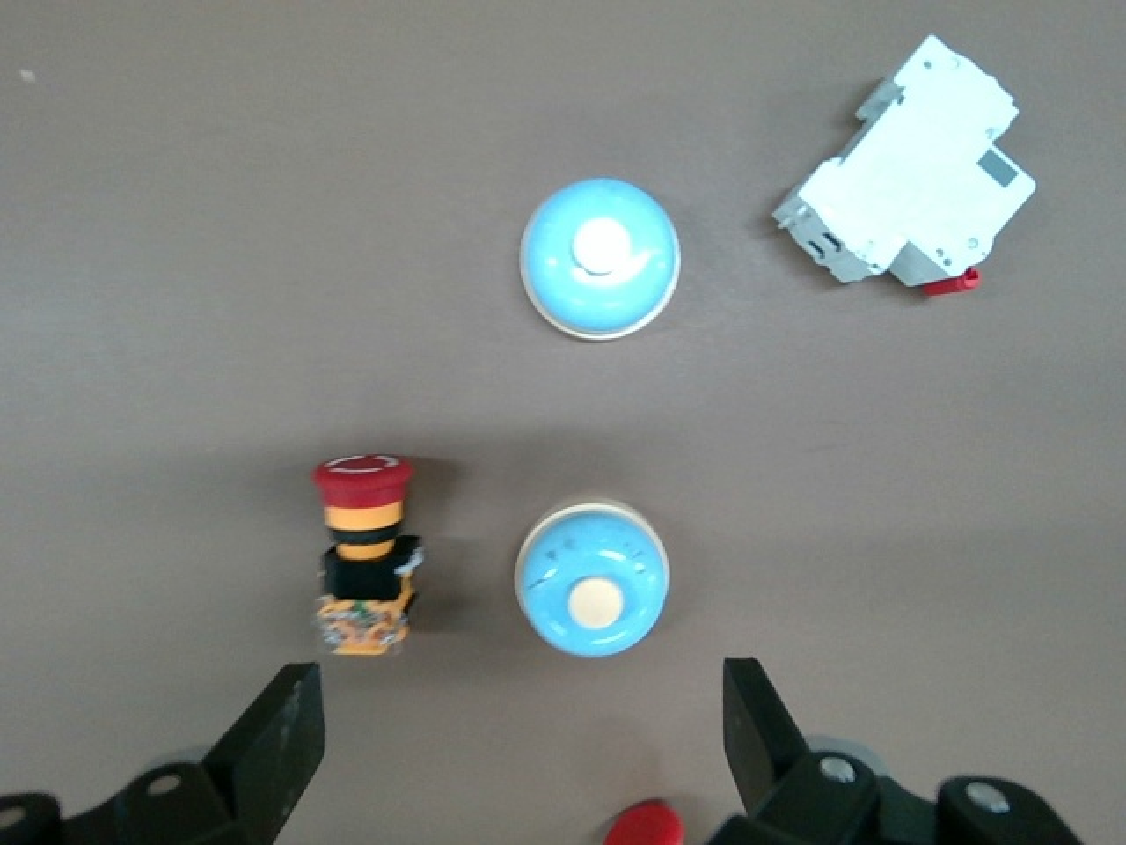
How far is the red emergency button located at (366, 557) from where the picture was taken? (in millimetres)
roughly 273 millimetres
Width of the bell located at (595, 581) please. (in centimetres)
roughly 6.0 centimetres
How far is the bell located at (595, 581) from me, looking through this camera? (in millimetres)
roughly 260 millimetres
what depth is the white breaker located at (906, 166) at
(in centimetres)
roughly 24.5 centimetres
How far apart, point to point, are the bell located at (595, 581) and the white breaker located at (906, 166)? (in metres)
roughly 0.191 metres
